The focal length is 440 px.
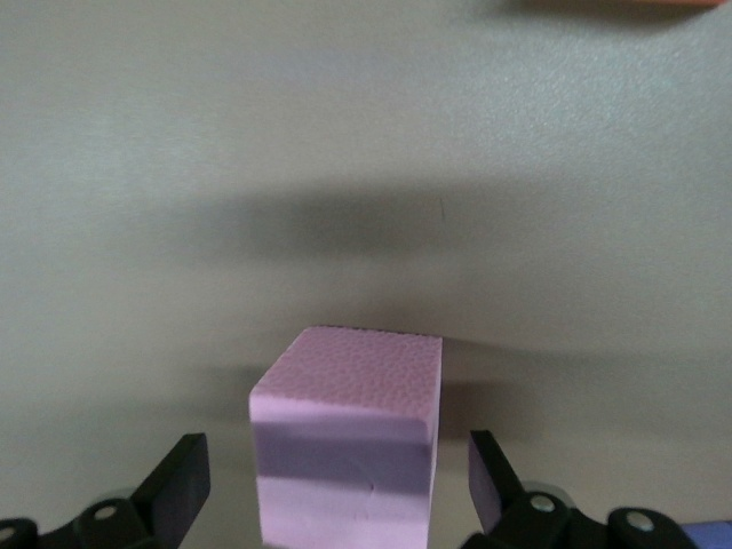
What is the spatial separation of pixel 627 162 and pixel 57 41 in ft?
0.785

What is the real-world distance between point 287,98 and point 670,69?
136 millimetres

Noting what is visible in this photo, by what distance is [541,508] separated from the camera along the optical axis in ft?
0.333

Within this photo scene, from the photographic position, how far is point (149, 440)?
0.792ft

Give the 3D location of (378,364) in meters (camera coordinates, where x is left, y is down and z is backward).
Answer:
(-0.003, 0.032, -0.160)

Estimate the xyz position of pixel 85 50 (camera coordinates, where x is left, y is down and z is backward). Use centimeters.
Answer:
(12.4, -9.8, -19.1)

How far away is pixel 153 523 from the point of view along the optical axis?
0.366 ft

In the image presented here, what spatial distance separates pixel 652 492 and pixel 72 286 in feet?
0.942

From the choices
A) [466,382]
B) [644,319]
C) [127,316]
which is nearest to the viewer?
[644,319]

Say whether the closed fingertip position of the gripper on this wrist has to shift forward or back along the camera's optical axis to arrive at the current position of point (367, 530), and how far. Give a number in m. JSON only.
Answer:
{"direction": "back", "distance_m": 0.024}

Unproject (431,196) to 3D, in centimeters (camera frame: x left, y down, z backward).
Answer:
(-2.5, -3.1, -17.3)

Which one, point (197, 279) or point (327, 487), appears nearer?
point (327, 487)

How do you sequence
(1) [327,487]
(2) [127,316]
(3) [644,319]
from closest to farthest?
1. (1) [327,487]
2. (3) [644,319]
3. (2) [127,316]

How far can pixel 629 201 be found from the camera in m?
0.157

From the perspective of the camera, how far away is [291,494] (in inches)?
5.64

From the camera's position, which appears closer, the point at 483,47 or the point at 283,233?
the point at 483,47

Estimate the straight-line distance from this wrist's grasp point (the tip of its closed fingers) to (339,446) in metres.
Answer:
0.031

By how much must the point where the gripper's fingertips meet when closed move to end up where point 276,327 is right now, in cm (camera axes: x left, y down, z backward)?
(3.2, -3.6, -4.0)

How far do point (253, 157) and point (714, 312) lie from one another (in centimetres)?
18.7

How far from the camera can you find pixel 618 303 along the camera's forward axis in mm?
167

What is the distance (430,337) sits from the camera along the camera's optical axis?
0.186 metres

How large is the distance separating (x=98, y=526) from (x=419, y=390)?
90 mm

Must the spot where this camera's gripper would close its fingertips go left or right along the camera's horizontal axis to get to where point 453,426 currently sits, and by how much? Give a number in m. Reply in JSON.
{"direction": "right", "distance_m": 0.048}

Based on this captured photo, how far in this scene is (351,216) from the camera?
0.598ft

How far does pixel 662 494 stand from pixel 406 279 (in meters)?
0.139

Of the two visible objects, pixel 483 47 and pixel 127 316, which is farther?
pixel 127 316

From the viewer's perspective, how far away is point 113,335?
0.749 ft
